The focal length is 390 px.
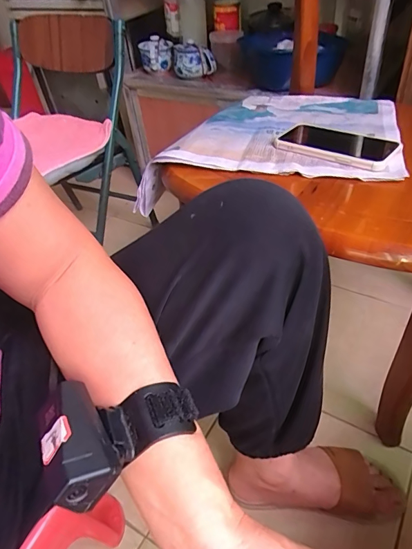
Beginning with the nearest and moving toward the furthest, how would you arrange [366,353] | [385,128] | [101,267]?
[101,267] → [385,128] → [366,353]

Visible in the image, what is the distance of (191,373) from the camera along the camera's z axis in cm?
30.9

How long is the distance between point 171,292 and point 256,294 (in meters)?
0.07

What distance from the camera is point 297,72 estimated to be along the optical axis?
2.376ft

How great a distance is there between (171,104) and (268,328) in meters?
0.97

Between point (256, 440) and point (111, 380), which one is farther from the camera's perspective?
point (256, 440)

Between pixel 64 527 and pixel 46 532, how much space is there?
24 millimetres

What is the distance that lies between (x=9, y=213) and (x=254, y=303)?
168mm

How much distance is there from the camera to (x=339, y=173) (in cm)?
46.4

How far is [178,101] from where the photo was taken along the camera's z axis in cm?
105.5

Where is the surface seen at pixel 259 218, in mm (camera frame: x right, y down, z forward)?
(38, -40, 283)

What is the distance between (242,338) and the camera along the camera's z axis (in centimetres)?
29.2

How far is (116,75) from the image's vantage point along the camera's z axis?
85.4 centimetres

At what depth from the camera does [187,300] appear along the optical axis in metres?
0.29

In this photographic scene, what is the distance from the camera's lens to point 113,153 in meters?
0.89

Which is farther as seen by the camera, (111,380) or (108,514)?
(108,514)

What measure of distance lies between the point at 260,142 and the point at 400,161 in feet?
0.59

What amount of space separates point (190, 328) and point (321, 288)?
120 millimetres

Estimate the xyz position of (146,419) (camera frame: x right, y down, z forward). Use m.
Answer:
(-0.036, 0.087, 0.237)

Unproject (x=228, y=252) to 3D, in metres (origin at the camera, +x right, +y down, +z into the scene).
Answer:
(0.016, -0.016, 0.281)

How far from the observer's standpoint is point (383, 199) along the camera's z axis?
0.42 m

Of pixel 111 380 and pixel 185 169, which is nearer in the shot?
pixel 111 380

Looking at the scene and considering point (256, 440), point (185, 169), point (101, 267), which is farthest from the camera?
point (185, 169)
